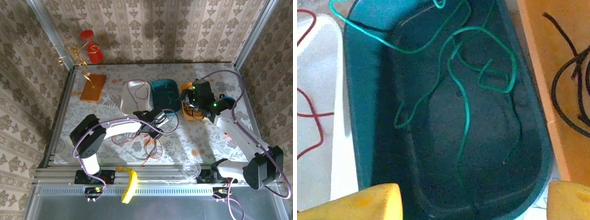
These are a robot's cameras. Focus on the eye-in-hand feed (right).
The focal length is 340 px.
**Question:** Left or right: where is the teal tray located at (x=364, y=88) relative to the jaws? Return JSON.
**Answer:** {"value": "left"}

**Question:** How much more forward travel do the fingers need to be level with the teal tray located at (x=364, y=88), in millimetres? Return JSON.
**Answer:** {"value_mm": 221}

